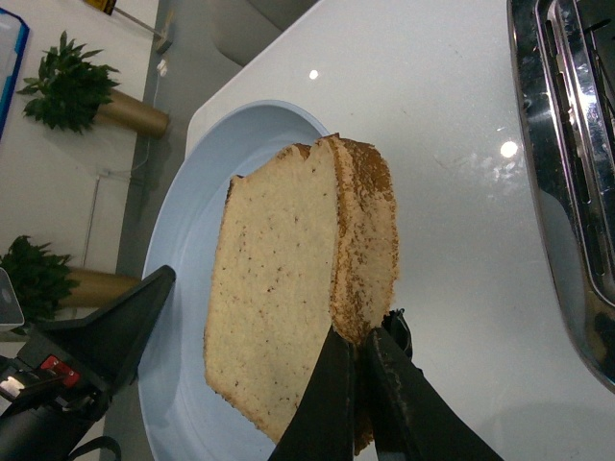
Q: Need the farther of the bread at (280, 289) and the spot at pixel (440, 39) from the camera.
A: The spot at pixel (440, 39)
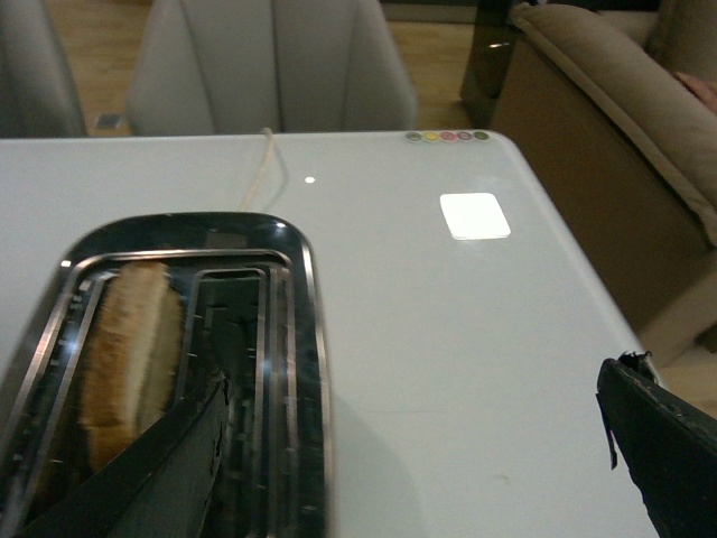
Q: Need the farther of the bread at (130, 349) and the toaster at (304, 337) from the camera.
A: The toaster
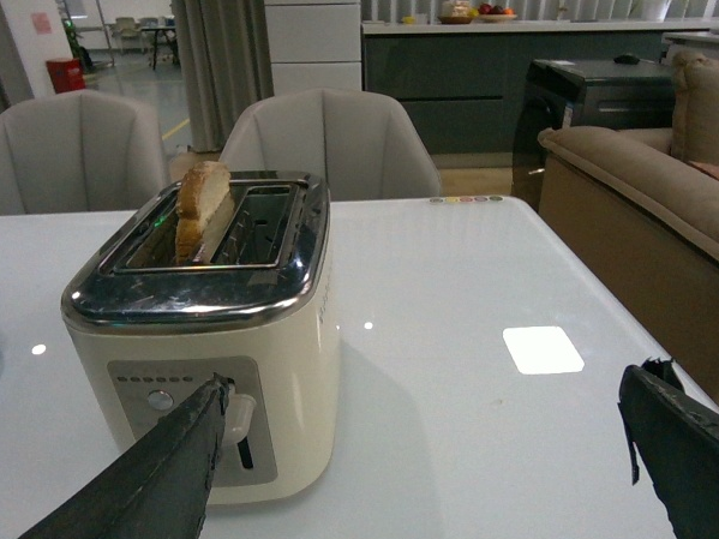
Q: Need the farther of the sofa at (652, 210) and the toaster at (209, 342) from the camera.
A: The sofa
